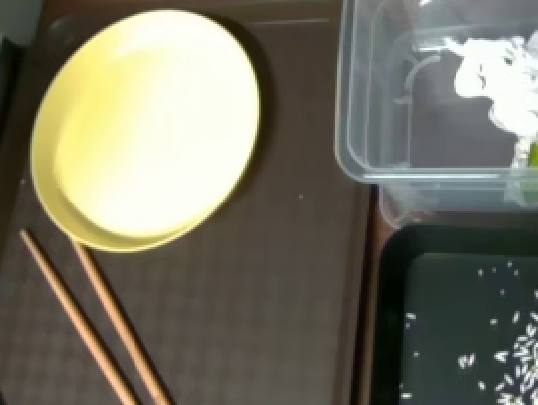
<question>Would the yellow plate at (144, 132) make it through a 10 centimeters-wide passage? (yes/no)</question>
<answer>no</answer>
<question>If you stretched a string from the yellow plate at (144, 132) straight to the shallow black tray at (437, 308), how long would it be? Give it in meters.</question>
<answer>around 0.252 meters</answer>
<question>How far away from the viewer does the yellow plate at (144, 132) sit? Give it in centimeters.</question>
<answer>around 48.4 centimeters</answer>
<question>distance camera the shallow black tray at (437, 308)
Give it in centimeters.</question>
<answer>around 39.1 centimeters</answer>
